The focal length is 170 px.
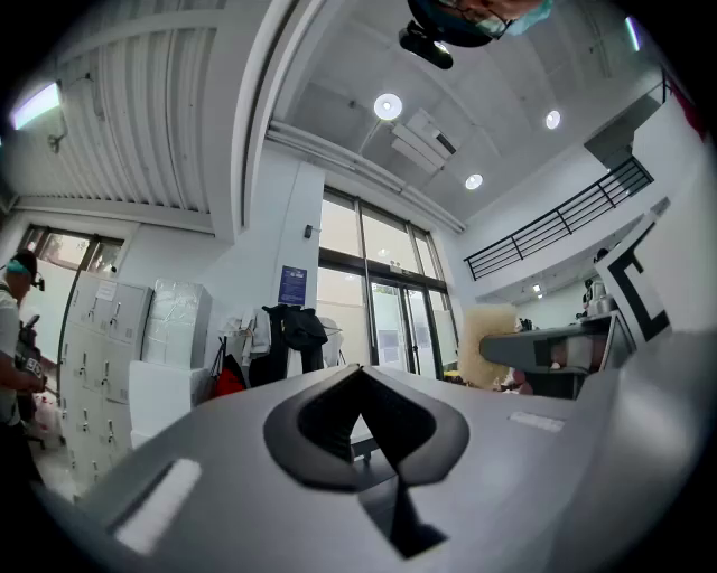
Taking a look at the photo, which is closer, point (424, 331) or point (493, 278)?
point (424, 331)

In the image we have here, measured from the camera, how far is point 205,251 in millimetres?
1501

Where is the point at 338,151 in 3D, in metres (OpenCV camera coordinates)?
(-0.352, -2.737, 2.967)

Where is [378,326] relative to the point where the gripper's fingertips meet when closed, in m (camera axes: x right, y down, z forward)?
(0.368, 0.684, 2.670)

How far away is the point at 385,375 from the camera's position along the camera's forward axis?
9.4cm

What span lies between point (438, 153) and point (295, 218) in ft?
12.75

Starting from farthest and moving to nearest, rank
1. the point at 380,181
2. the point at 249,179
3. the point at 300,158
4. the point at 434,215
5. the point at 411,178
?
the point at 434,215 → the point at 411,178 → the point at 380,181 → the point at 300,158 → the point at 249,179

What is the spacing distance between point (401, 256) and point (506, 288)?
3.42 metres

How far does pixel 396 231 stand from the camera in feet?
14.00

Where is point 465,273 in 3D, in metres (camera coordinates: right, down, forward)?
(3.517, -0.297, 4.839)

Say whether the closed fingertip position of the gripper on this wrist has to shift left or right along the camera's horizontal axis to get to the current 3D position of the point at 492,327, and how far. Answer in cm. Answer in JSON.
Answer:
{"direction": "right", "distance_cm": 12.7}

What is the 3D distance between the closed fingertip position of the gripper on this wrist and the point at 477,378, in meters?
0.13

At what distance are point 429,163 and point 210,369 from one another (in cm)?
554.7

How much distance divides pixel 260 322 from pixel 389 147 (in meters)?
4.56

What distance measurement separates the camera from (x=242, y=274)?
1656 millimetres

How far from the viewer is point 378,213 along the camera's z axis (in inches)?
163.73

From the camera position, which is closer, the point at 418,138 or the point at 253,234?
the point at 253,234

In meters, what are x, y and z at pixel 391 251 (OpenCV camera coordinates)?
(0.817, -0.728, 3.769)

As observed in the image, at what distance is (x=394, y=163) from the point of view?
12.586 ft

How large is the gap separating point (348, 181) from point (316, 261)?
96.70 inches

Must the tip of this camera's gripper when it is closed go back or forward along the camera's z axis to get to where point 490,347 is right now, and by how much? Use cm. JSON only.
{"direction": "forward", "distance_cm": 2.1}

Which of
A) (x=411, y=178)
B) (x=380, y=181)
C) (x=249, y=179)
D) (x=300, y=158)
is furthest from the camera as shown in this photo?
(x=411, y=178)

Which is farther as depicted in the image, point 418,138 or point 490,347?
point 418,138

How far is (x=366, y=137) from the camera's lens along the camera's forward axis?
2.97m

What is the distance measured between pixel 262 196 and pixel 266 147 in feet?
4.96

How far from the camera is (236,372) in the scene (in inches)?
43.12

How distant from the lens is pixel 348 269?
292.3cm
